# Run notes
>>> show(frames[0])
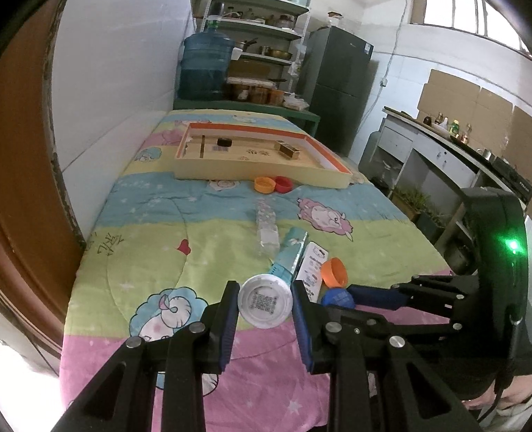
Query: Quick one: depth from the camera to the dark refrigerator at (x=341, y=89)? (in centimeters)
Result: 190.2 cm
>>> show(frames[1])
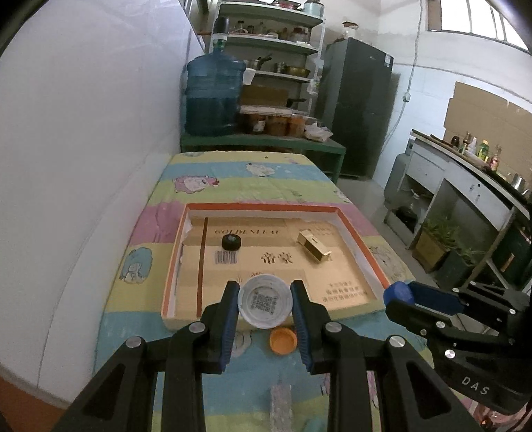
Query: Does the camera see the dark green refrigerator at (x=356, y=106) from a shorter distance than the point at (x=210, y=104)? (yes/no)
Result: No
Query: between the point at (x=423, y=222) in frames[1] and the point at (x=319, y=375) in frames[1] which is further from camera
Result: The point at (x=423, y=222) in frames[1]
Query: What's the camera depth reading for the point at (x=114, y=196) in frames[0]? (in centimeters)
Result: 23.5 cm
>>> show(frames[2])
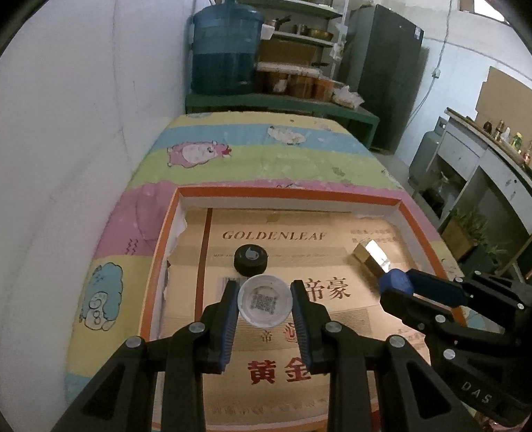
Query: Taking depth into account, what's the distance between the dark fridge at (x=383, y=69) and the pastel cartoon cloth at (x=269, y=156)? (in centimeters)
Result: 185.6 cm
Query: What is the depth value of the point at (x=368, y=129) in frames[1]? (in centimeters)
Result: 194.0 cm
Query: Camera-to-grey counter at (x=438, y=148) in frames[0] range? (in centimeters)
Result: 91.0 cm
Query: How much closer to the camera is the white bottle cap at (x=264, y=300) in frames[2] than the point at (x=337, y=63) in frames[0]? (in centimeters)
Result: 156.7 cm
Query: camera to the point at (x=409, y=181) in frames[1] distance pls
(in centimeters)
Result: 127.4 cm
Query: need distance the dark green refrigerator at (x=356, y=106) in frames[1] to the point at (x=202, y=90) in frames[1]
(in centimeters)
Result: 159.6 cm
